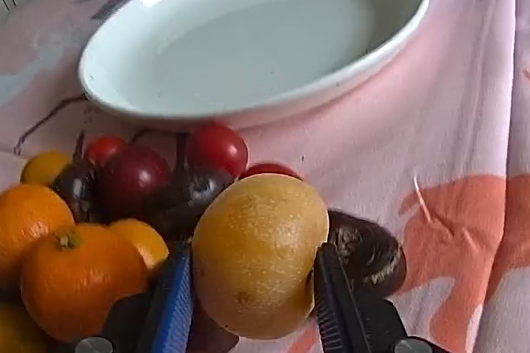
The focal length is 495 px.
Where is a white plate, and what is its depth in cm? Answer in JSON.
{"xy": [401, 41], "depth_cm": 26.1}
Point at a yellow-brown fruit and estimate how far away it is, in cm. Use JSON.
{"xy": [260, 241], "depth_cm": 11.2}
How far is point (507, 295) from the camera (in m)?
0.158
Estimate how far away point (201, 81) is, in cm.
33.9
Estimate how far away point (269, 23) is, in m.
0.380
